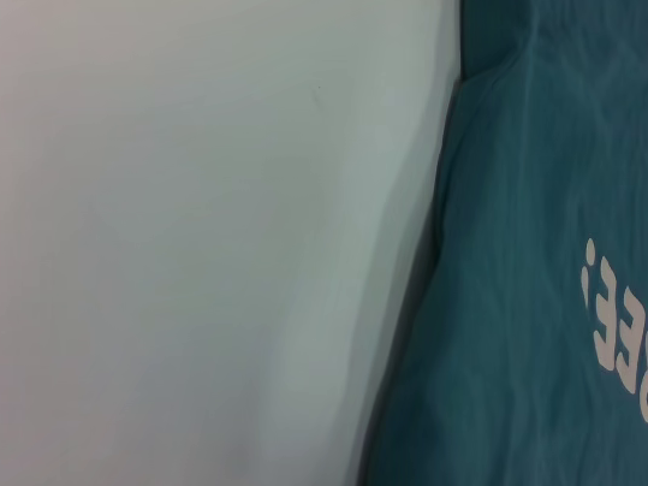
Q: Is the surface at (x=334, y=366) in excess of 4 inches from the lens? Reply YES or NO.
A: YES.
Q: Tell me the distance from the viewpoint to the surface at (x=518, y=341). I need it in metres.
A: 0.265 metres from the camera.
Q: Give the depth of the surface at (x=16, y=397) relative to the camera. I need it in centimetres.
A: Looks like 12.0 centimetres.
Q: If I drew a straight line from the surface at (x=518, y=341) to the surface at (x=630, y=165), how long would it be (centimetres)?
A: ~21.0 centimetres
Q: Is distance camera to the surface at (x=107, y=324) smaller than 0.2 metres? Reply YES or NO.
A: YES.
